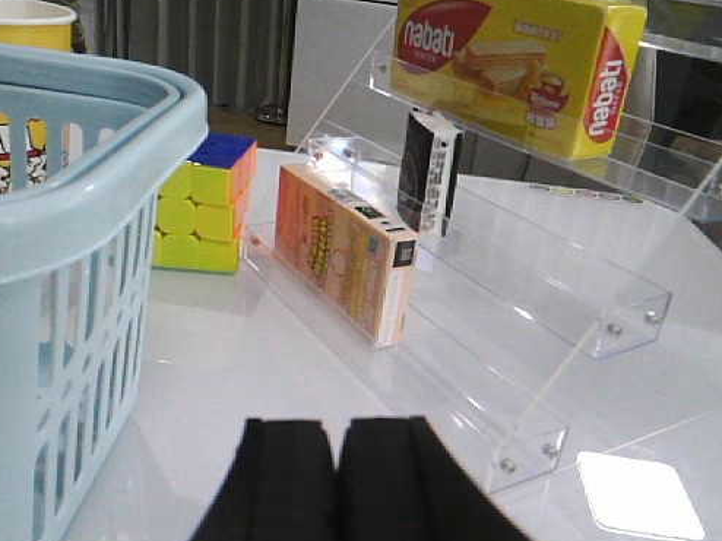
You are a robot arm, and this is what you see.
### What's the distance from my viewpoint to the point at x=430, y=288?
59.9 cm

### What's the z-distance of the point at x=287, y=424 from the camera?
10.7 cm

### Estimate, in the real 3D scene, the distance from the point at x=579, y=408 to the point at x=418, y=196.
17.3 cm

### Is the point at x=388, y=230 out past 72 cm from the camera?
Nope

